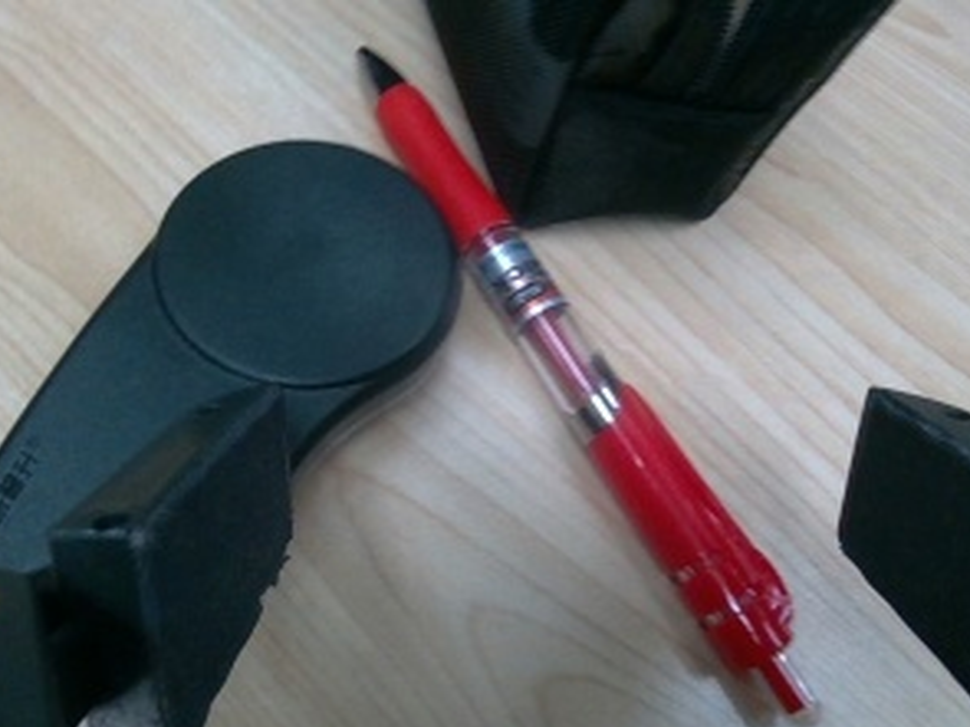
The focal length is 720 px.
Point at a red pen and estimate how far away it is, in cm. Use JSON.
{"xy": [573, 379], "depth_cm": 12.4}
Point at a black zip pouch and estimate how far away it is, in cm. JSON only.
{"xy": [655, 100], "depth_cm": 11.8}
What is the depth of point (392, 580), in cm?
11.1
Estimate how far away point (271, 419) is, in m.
0.08
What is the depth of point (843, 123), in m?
0.18
